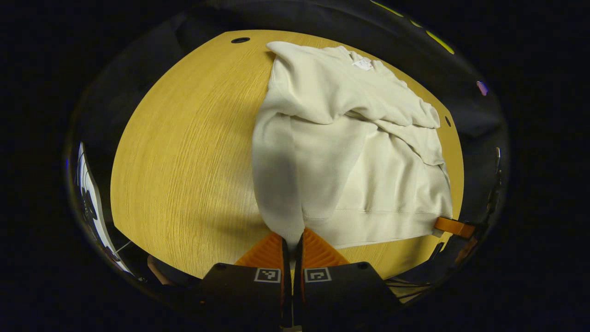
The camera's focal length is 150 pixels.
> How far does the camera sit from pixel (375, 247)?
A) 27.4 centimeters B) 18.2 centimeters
B
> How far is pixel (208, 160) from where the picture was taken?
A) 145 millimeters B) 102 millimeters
A
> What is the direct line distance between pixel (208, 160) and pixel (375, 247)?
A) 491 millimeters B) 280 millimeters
B
